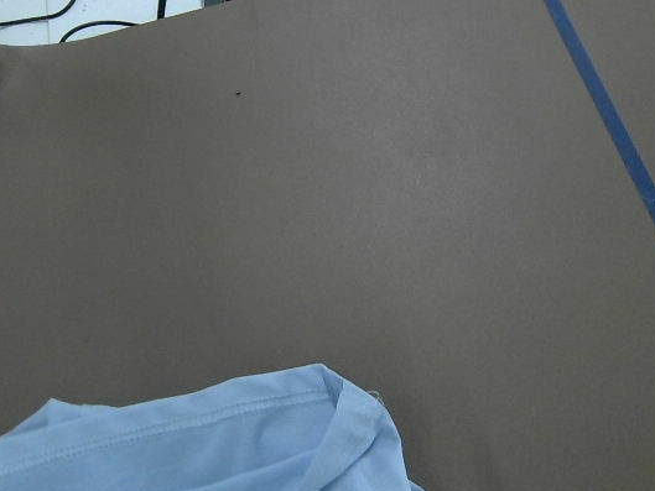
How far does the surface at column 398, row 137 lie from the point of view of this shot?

Close to 34.8 cm.

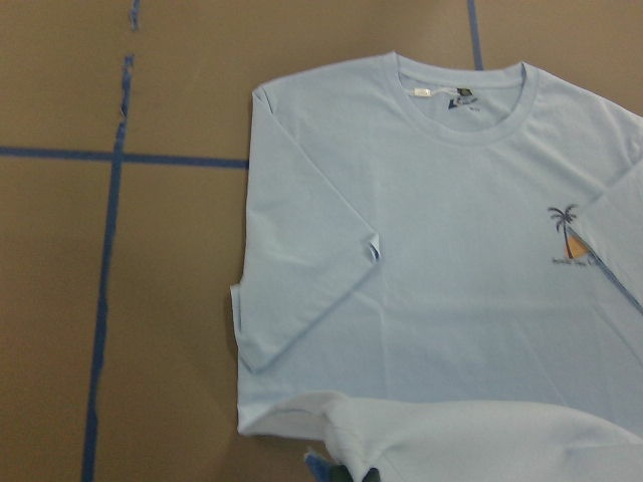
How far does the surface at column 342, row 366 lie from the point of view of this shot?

Close to 44.4 cm.

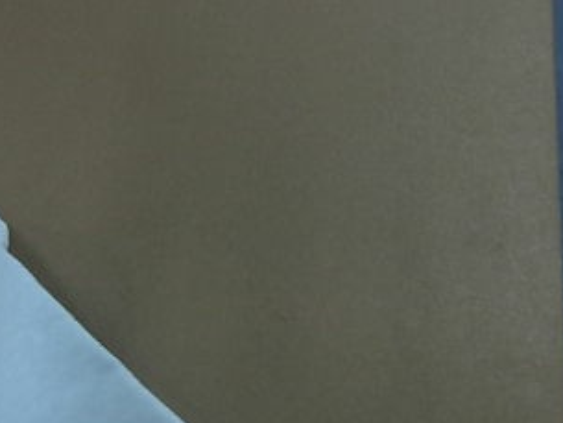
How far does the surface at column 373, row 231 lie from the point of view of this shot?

Close to 22.8 cm.

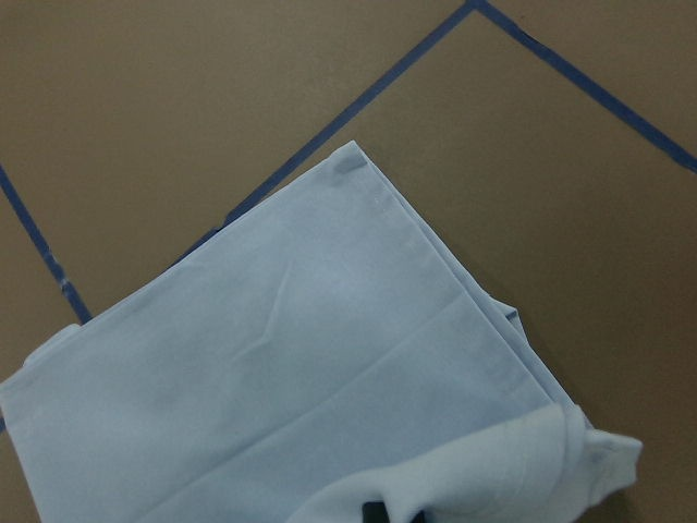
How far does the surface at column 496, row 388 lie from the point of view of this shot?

Close to 31.4 cm.

